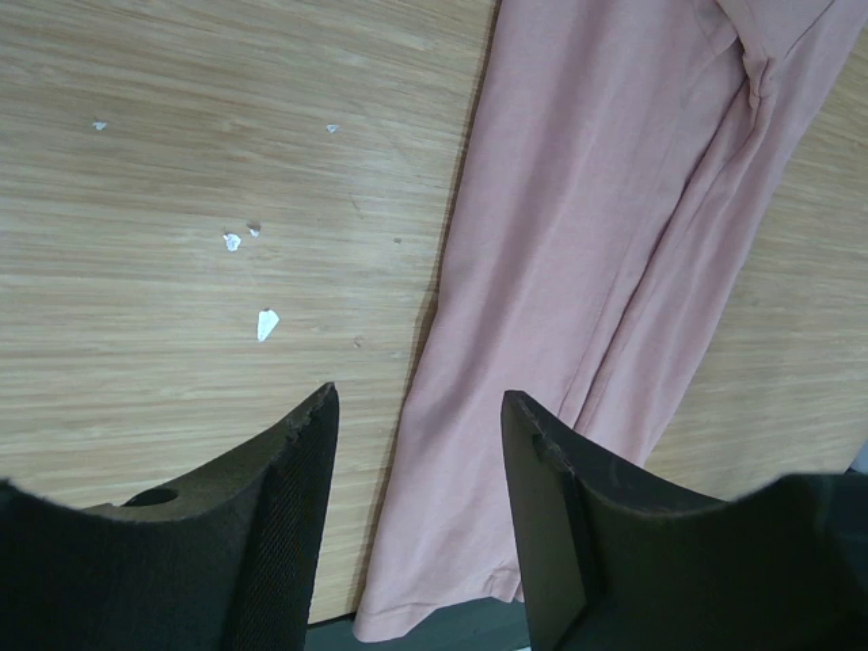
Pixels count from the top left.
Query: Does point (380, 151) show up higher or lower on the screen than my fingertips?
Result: Higher
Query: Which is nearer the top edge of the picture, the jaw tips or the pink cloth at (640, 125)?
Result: The pink cloth at (640, 125)
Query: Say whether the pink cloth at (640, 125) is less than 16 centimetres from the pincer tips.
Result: No
